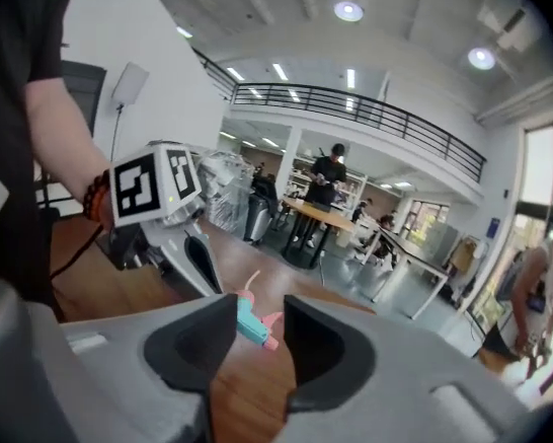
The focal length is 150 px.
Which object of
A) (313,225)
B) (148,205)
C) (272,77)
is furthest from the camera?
(272,77)

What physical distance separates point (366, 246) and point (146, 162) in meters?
3.707

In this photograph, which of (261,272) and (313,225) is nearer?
(261,272)

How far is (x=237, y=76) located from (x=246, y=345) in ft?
21.949

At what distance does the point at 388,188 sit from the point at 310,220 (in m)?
4.954

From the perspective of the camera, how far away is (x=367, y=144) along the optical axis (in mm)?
2979

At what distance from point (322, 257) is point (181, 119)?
295.4 centimetres

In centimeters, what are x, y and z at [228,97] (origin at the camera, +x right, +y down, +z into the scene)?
(-141.0, -385.2, 381.3)

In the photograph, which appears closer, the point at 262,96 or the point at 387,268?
the point at 387,268

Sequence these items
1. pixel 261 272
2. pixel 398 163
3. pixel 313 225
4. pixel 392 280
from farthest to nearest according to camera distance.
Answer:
pixel 398 163
pixel 313 225
pixel 392 280
pixel 261 272

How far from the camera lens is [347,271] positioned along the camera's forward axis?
7.414ft

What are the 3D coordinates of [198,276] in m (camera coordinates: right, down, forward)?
(-0.082, 0.059, 0.145)

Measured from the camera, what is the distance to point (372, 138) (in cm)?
289.5

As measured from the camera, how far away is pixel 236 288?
14.59 inches

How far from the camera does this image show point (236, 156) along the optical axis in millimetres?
1002

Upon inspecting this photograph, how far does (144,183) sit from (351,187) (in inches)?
156.41

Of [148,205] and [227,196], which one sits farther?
[227,196]

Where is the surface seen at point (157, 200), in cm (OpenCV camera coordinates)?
(-9.6, -1.7, 10.3)

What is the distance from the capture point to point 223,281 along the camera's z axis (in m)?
0.374

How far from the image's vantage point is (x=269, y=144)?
5278 millimetres

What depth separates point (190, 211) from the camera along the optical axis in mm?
164

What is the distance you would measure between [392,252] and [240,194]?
314.4 centimetres

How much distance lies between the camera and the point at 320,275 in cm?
190.9
